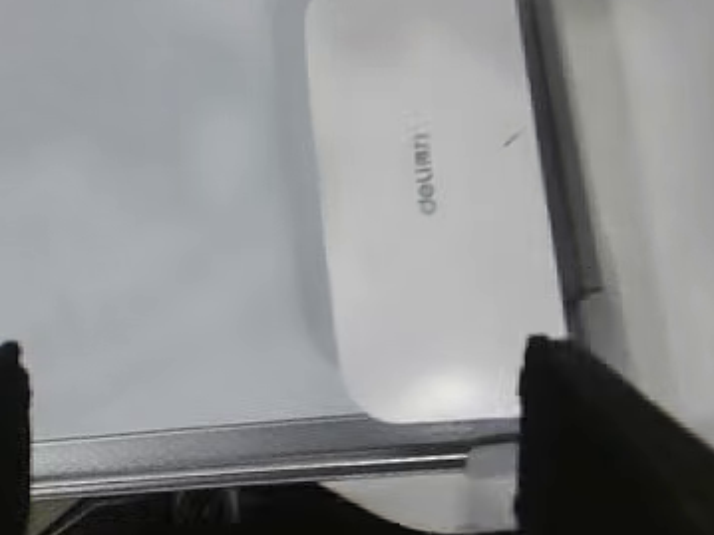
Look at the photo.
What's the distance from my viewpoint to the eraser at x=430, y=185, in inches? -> It's roughly 10.5 in from the lens.
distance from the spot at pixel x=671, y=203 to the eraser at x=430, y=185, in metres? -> Straight line: 0.080 m.
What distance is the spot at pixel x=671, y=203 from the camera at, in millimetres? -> Estimated at 299 mm.
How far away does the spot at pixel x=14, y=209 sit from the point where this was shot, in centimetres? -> Its depth is about 32.4 cm.
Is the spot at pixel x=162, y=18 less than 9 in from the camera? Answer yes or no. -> No
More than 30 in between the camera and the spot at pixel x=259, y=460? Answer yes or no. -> No
